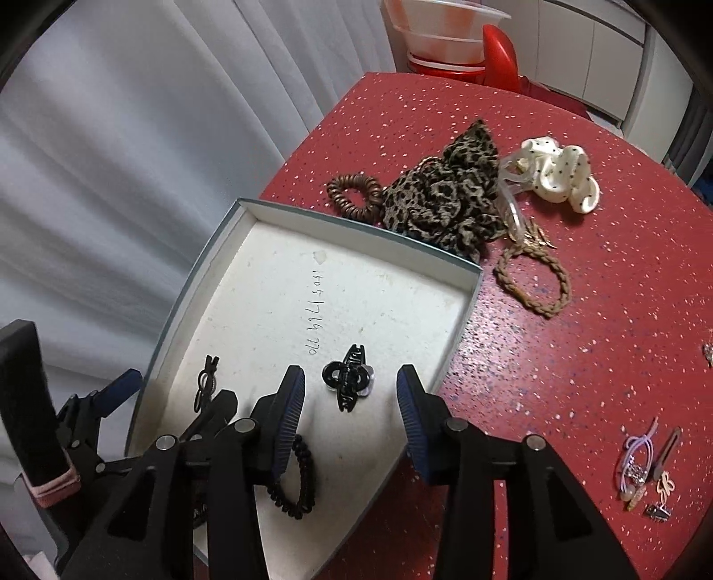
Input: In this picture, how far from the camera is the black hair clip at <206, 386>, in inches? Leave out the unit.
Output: 7.9
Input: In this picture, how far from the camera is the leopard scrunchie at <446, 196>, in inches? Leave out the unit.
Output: 6.4
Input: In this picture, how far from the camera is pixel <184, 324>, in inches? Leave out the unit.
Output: 8.5
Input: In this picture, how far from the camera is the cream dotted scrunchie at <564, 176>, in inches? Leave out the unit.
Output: 5.4
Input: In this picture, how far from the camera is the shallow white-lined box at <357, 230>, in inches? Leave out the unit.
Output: 7.1
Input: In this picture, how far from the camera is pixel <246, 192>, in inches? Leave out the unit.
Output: 18.1
